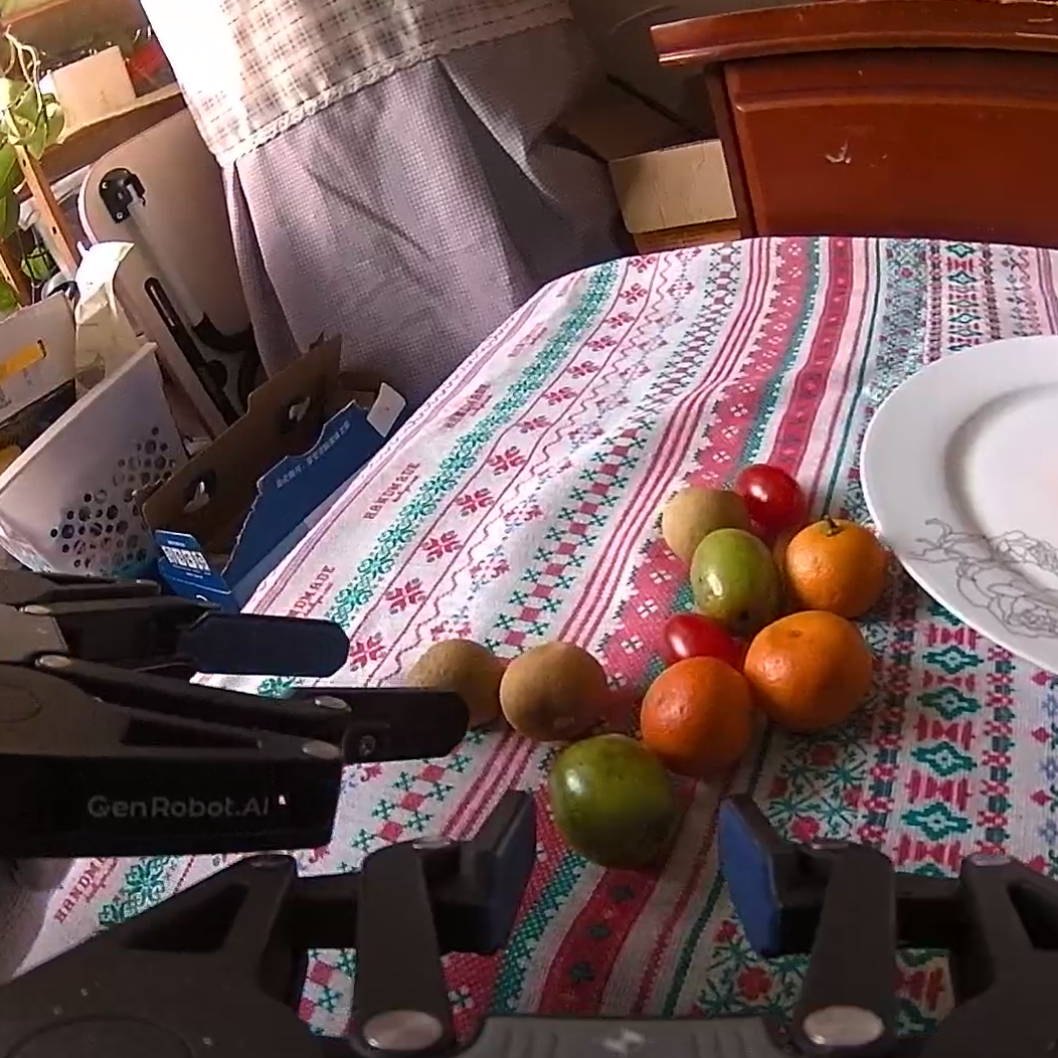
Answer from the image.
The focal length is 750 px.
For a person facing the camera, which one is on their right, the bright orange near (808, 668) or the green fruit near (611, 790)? the green fruit
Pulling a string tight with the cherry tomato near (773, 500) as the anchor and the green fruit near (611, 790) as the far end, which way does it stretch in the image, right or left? left
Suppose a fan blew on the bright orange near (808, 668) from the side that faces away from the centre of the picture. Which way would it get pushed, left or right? left
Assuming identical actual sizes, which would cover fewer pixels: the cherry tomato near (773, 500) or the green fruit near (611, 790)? the cherry tomato
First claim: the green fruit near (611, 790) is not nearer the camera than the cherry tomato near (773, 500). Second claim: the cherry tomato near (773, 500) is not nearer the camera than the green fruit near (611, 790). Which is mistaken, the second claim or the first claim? the first claim
